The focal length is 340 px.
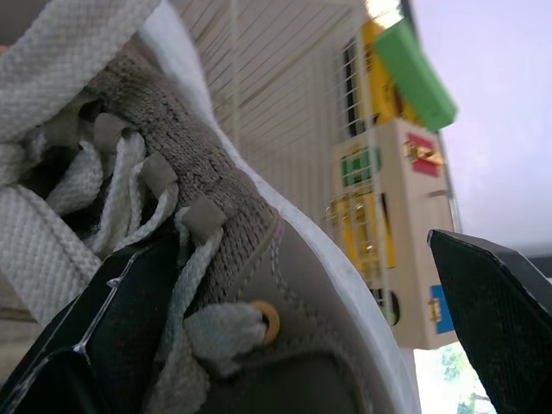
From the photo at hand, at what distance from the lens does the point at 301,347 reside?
0.251 feet

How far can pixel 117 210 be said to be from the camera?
0.313ft

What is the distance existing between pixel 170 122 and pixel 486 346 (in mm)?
98

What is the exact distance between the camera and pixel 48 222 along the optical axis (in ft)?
0.274

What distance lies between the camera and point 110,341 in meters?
0.063

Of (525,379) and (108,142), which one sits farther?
(108,142)

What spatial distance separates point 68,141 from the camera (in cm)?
9.2

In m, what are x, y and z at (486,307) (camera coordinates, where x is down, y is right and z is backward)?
(0.022, 0.048, -0.075)

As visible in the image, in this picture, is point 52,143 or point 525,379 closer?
point 525,379

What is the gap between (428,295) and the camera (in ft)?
1.375

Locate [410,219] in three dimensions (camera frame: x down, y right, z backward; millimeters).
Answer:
(13, 174, -430)

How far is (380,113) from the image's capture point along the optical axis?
0.556 meters

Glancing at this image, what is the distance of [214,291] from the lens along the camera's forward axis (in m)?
0.087

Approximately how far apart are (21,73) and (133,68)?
0.028 metres

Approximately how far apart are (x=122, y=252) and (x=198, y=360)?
3.0cm

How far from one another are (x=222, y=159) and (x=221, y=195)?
0.011 m

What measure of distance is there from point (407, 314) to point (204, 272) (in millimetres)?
382

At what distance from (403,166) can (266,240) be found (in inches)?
15.94

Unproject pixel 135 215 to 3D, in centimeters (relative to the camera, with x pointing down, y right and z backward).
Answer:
(0.2, -4.0, -9.8)

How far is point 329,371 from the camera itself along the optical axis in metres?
0.076
